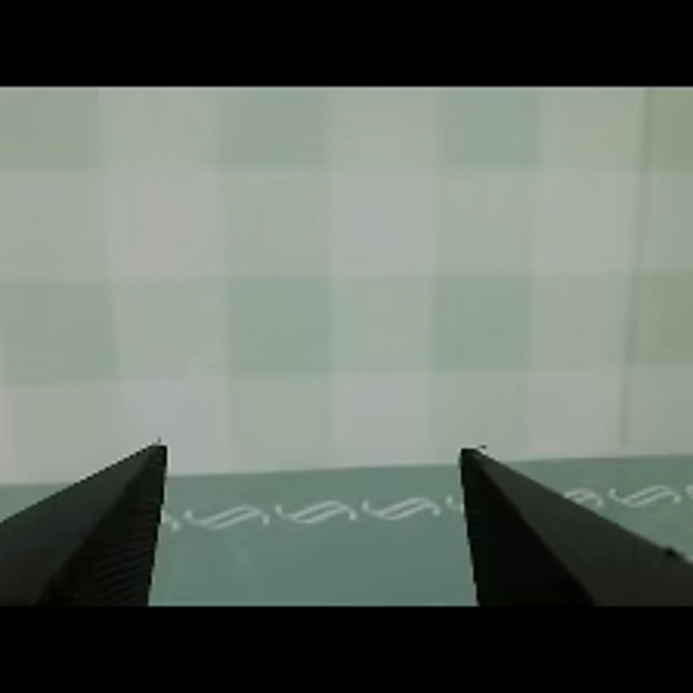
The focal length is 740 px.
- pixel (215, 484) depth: 0.291 m
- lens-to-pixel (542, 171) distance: 0.275 m
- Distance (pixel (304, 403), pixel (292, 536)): 0.056 m
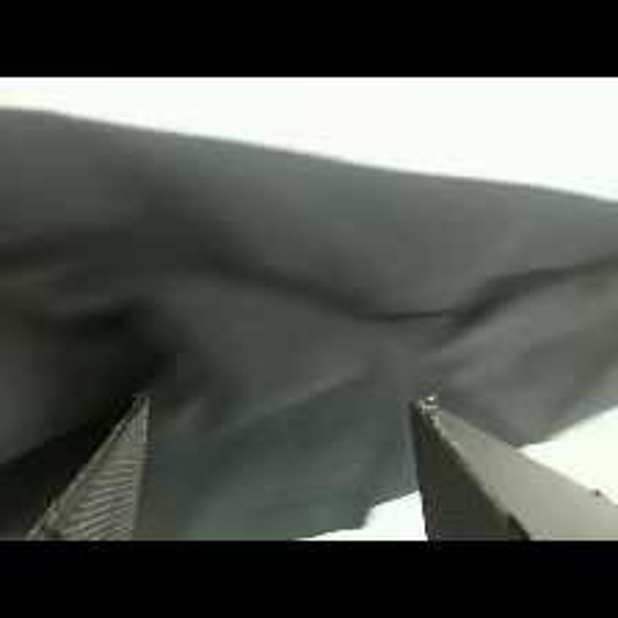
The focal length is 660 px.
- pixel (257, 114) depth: 0.209 m
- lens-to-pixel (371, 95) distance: 0.236 m
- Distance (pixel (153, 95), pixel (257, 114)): 0.037 m
